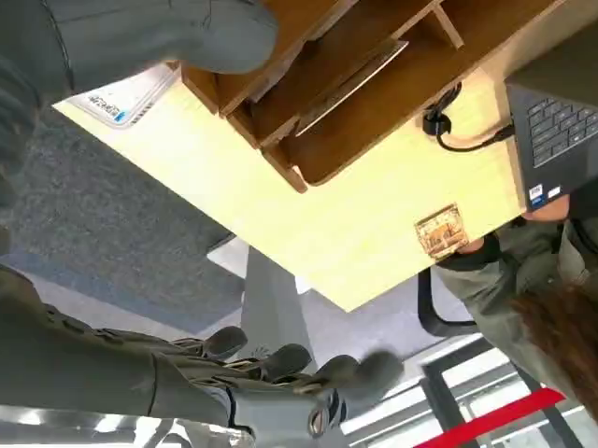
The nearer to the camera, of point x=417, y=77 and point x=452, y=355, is point x=417, y=77.
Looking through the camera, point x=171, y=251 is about 1.51 m away.
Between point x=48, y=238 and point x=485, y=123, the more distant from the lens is point x=48, y=238.
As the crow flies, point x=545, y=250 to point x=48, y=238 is 1.43 m.
